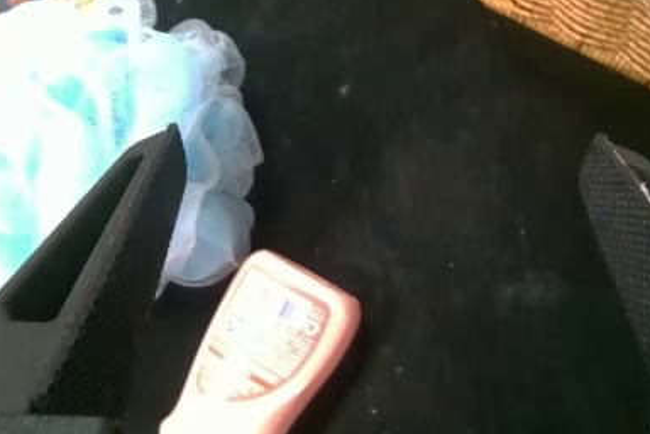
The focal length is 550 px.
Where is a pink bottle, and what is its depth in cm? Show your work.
Position in the image: (261, 360)
Edges: (198, 350), (307, 405)
Size in pixels = sqrt((307 - 198)^2 + (405 - 350)^2) = 122 px
True size: about 5.1 cm
Distance from the camera = focal length * true size / size in pixels = 550 * 5.1 / 122 = 23.0 cm
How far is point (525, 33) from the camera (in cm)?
25.2
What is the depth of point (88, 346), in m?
0.08
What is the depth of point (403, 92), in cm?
26.0
